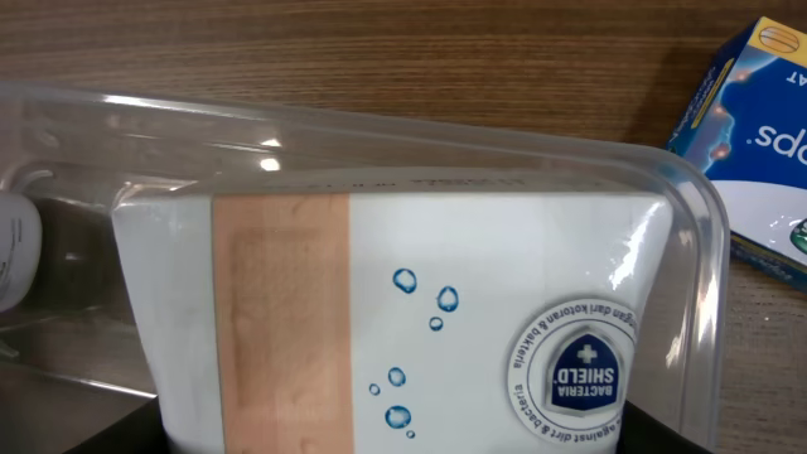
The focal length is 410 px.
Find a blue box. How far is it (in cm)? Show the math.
Position in the image: (738, 134)
Endpoints: (737, 35), (737, 256)
Apparent span = 256 − 35 = 221 px
Physical span ≈ 9.1 cm
Distance from the camera = focal length × physical span / apparent span = 410 × 9.1 / 221 = 16.9 cm
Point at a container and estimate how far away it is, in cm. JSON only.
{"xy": [98, 149], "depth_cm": 21.8}
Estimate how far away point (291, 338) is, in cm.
6.3
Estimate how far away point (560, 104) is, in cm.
19.2
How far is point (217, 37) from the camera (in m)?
0.21
